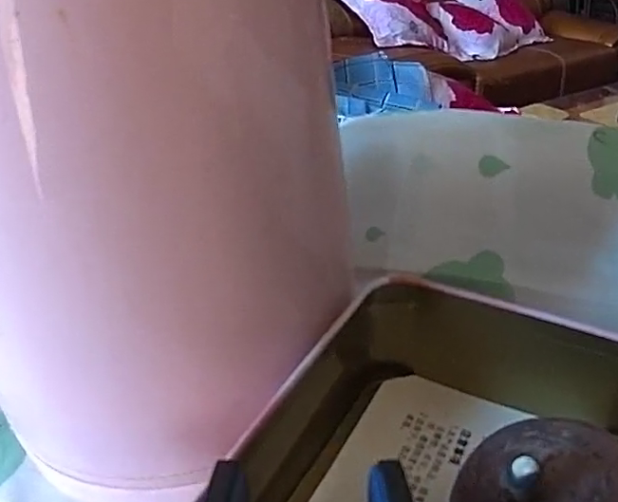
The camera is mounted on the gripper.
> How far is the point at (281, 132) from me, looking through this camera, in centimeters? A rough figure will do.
14 cm
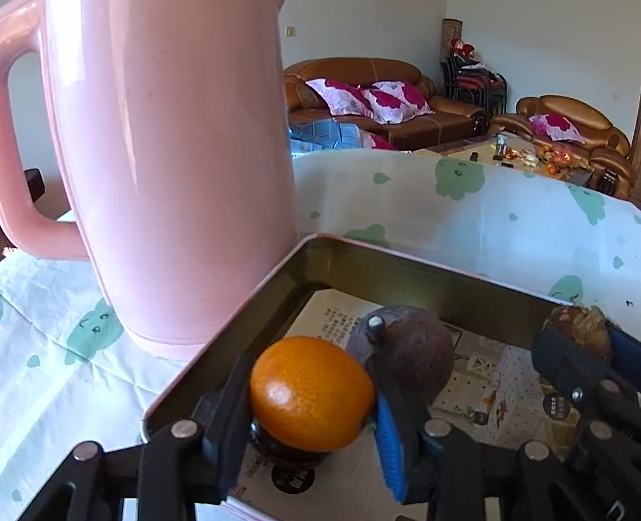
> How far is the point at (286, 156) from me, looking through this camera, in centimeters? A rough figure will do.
18 cm
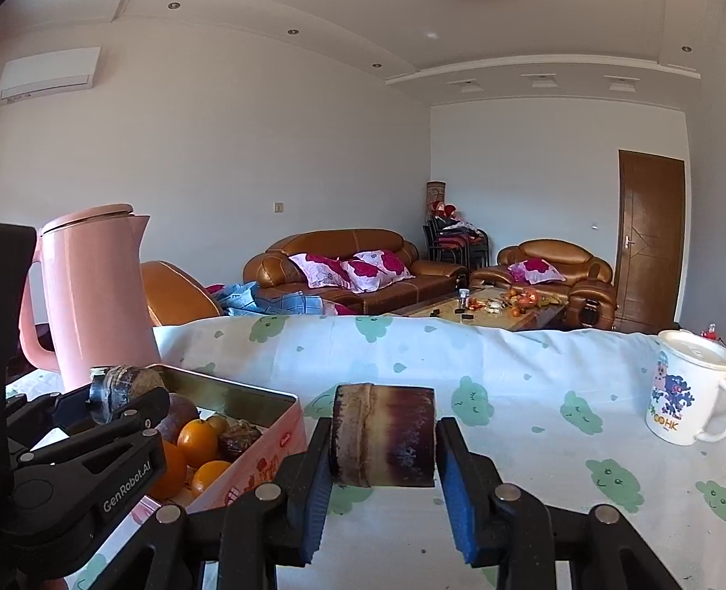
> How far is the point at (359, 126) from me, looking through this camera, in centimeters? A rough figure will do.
353 cm
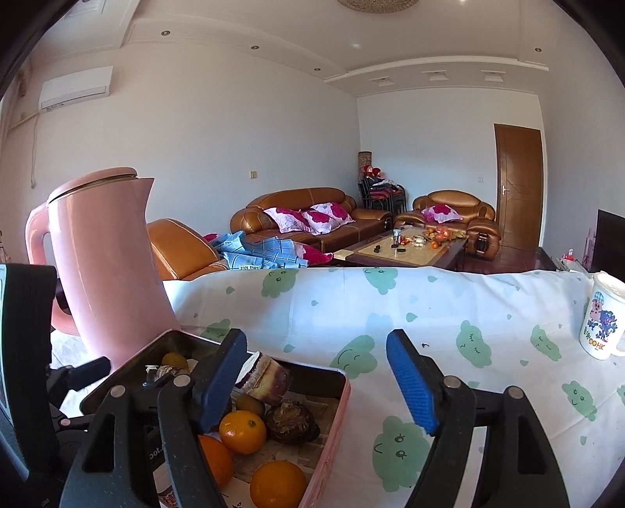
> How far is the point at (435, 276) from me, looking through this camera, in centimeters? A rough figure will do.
29 cm
